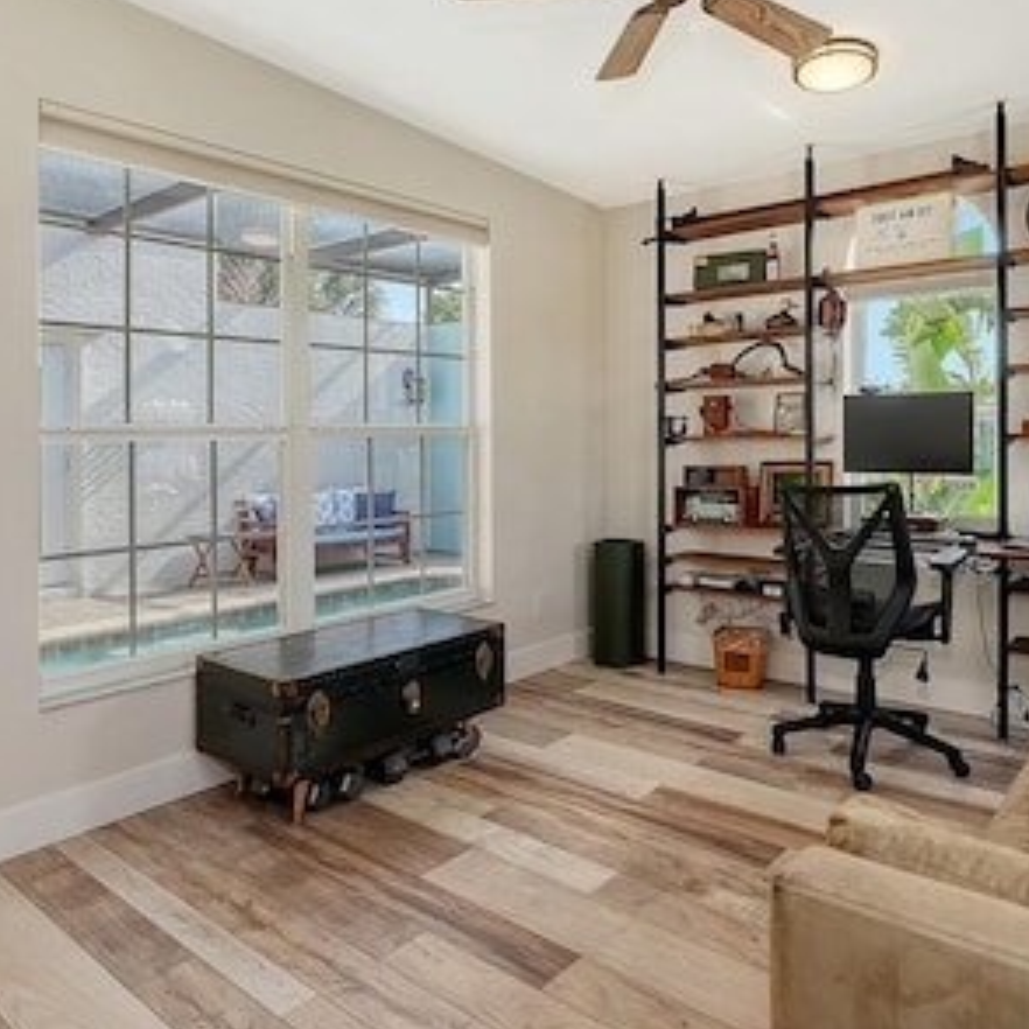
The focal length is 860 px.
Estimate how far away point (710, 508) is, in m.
4.32
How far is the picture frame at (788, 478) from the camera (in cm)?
419.5
